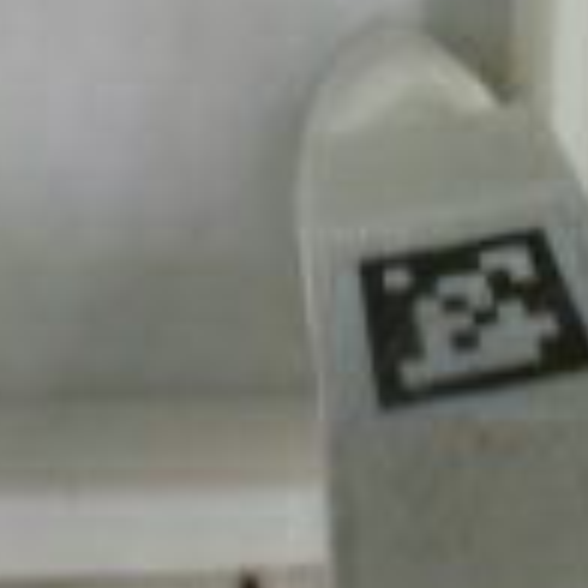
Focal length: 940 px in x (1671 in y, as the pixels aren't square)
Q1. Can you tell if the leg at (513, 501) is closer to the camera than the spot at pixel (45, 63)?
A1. Yes.

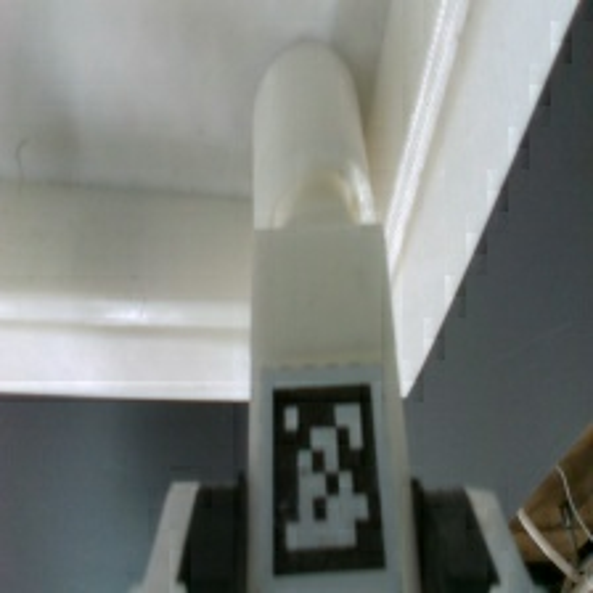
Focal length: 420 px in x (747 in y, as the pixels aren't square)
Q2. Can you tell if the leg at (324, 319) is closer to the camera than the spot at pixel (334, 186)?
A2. Yes.

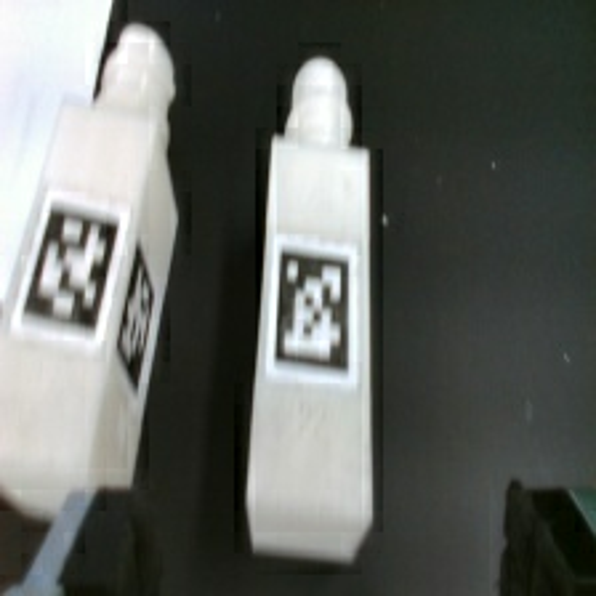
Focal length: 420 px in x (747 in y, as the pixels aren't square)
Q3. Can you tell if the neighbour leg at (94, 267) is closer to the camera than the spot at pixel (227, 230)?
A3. Yes.

